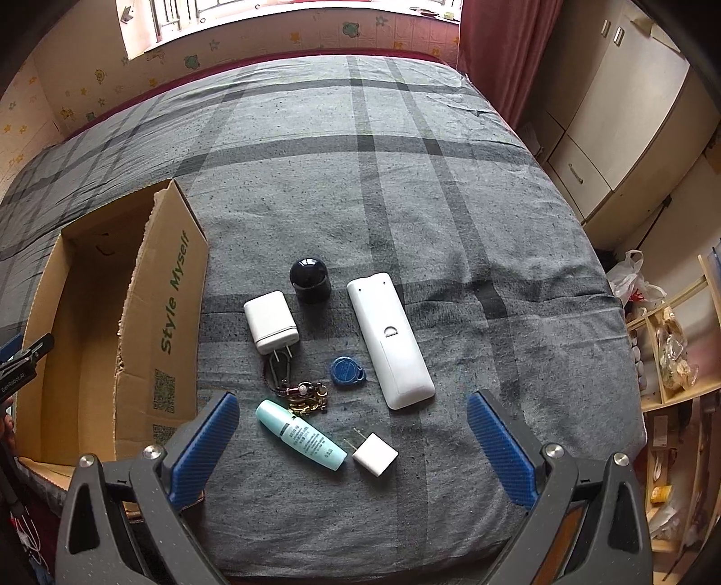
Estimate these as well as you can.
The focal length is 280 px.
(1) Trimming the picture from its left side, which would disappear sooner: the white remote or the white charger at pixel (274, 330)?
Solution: the white charger
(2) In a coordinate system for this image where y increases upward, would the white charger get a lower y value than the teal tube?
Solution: no
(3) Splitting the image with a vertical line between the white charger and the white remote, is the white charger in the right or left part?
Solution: left
